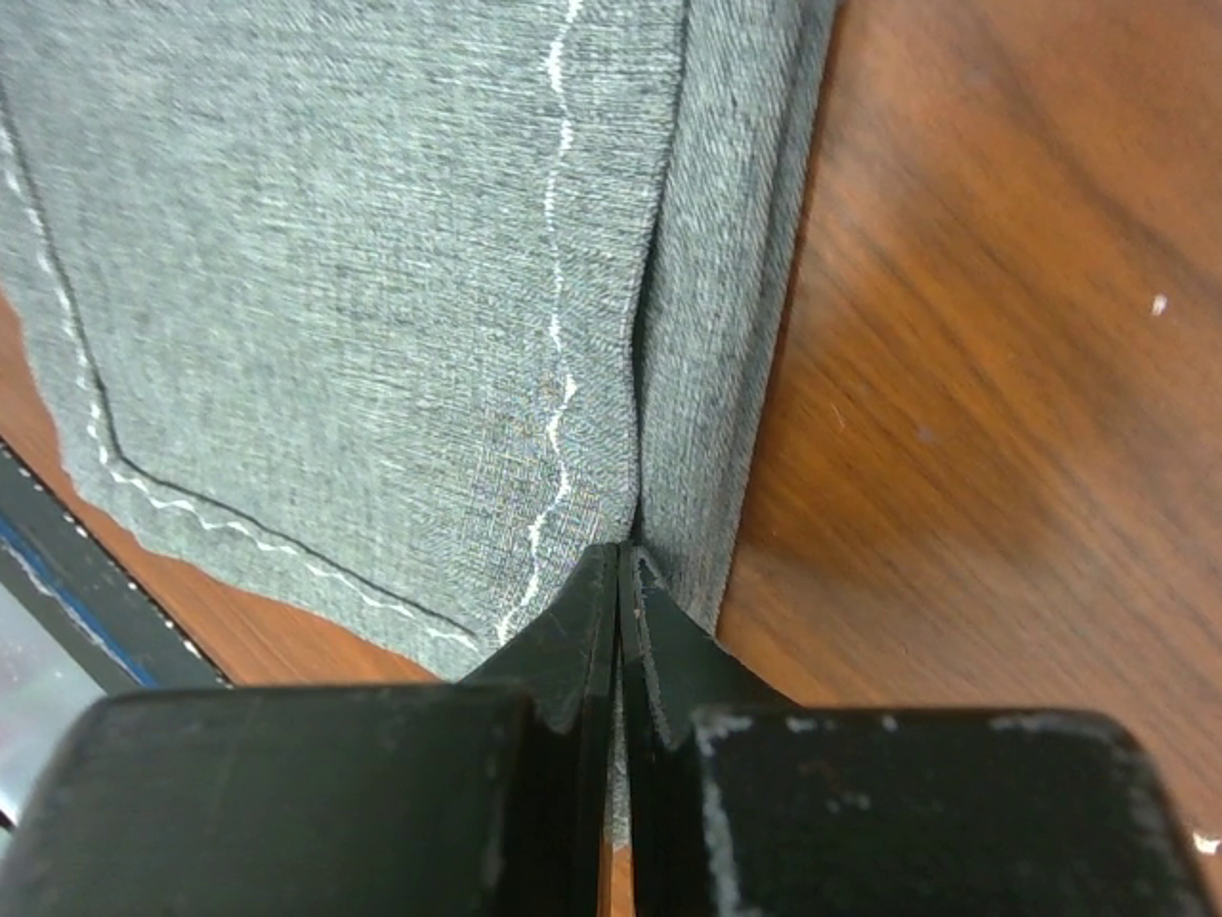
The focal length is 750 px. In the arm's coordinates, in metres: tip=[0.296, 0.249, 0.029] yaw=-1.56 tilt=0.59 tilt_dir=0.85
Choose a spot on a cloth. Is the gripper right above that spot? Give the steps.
Cloth: pixel (358, 348)
Going straight down, the gripper lands at: (653, 521)
Offset right in the image: about -0.072 m
Offset up in the image: about 0.030 m
Image right, in the arm's axes = (cos(yaw), sin(yaw)) = (cos(-1.56), sin(-1.56)) = (0.011, -1.000)
Image up, in the arm's axes = (-sin(yaw), cos(yaw)) = (1.000, 0.011)
Move = offset right * image right + offset up * image up = -0.072 * (0.011, -1.000) + 0.030 * (1.000, 0.011) = (0.029, 0.072) m
Goal = tip + move = (0.296, 0.249) + (0.029, 0.072) = (0.325, 0.321) m
Distance to move = sqrt(0.029^2 + 0.072^2) = 0.078 m
Lined up (within 0.02 m)? 0.078 >= 0.02, so no
